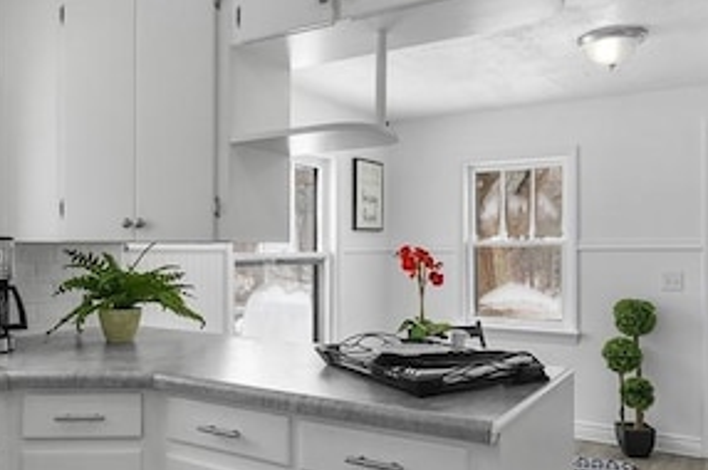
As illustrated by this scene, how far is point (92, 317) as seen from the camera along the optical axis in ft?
9.89

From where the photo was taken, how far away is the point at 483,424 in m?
1.40

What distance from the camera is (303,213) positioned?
480 centimetres

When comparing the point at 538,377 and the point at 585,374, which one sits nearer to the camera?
the point at 538,377

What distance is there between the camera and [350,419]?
1578 mm

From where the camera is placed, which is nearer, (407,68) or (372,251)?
(407,68)

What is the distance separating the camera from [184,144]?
2.44 m

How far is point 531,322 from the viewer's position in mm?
4953

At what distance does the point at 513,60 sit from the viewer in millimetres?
3787

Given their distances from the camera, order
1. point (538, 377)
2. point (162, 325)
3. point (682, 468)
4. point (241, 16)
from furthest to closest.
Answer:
point (682, 468), point (162, 325), point (241, 16), point (538, 377)

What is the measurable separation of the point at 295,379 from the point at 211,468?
33 cm

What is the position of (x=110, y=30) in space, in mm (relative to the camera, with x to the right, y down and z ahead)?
(-896, -744, 2490)

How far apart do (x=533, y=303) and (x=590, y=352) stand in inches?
20.3

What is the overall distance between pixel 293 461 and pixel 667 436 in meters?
3.55

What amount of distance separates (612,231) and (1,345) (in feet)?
12.4

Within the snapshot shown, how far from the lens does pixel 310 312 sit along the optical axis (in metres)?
4.83

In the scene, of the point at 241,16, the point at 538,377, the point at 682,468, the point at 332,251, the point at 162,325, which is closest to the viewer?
the point at 538,377

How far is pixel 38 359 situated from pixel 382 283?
345 cm

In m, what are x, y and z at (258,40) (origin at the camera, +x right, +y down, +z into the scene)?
(-0.33, -0.66, 2.33)

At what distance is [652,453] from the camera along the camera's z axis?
4.36 m

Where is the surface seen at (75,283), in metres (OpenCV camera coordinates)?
(-1.06, 0.18, 2.56)

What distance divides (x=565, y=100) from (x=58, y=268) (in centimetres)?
345

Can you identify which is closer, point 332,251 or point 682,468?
point 682,468
